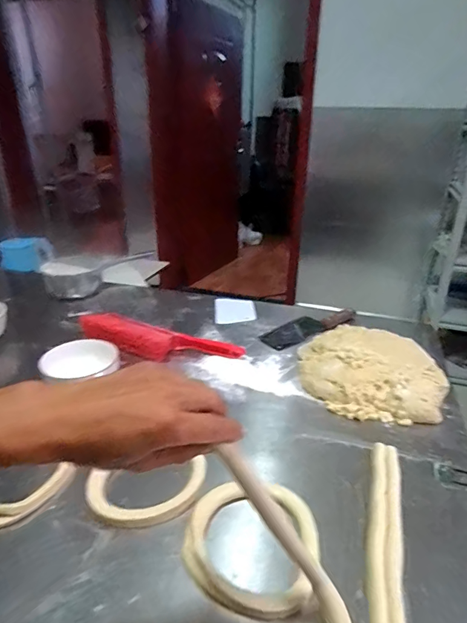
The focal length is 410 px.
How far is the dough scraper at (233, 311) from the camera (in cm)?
113.7
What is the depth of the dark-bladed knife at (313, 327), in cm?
103.3
